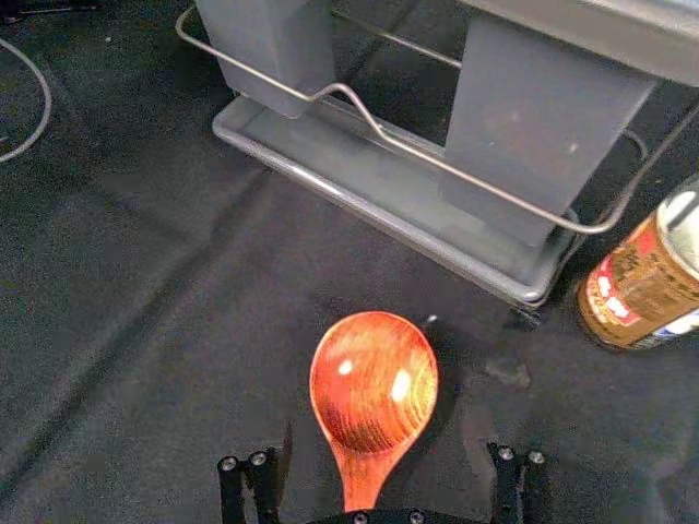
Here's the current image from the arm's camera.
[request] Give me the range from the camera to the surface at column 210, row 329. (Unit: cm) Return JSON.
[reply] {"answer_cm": 25.3}
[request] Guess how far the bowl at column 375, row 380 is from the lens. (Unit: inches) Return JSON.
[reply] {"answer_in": 8.2}
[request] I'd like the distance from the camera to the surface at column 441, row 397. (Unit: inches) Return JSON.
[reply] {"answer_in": 8.9}
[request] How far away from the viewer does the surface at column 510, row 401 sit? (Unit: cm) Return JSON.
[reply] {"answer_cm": 22.4}
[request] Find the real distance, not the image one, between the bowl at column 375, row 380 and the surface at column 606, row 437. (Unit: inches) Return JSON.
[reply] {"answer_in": 4.8}
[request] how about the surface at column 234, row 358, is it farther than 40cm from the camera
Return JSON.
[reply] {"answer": false}
